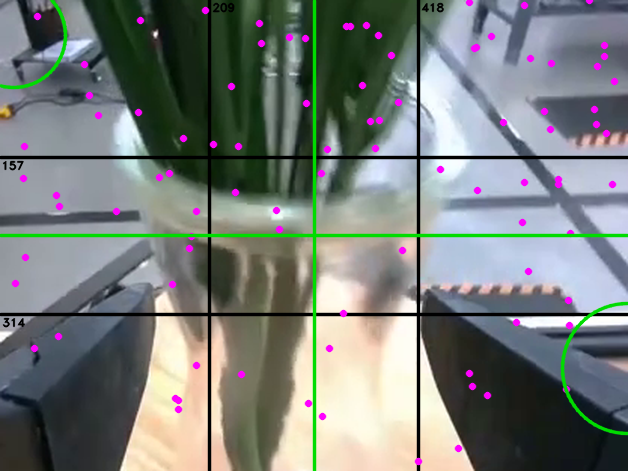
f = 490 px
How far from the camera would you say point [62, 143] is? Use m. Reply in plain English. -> Roughly 2.27m.
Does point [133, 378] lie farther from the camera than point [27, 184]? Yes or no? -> No.
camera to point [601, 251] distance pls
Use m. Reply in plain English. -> Around 1.90m.
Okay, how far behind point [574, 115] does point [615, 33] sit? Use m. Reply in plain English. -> by 0.91m
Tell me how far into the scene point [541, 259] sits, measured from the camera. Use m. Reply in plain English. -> I'd estimate 1.85m.
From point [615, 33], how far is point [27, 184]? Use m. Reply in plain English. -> About 3.87m.
